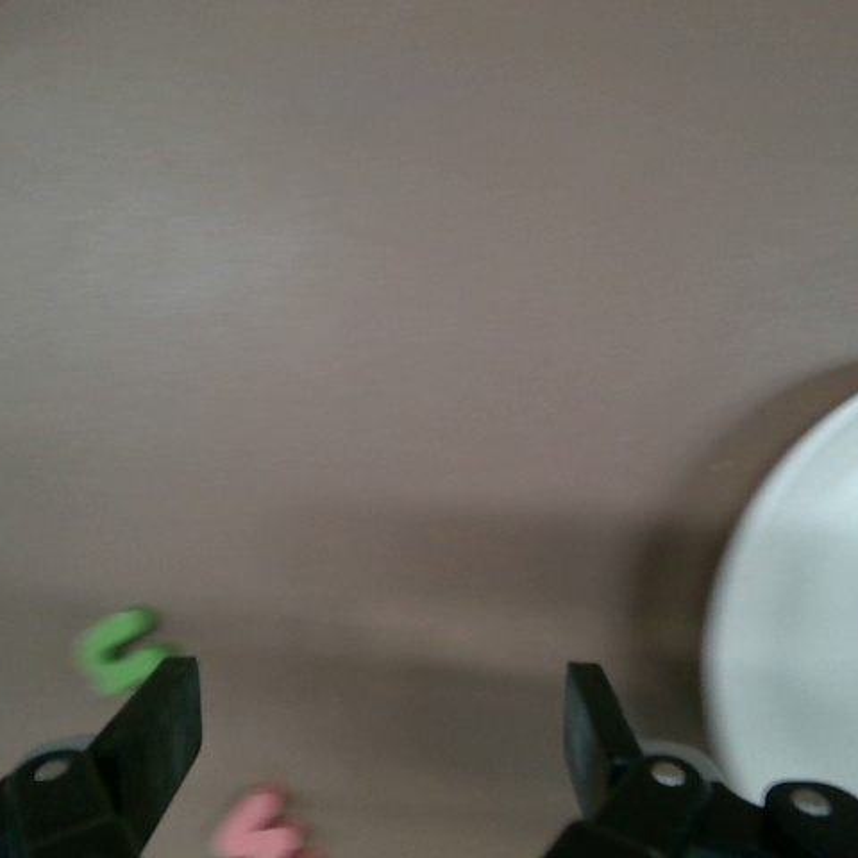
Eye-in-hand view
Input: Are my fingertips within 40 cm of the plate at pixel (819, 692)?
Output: Yes
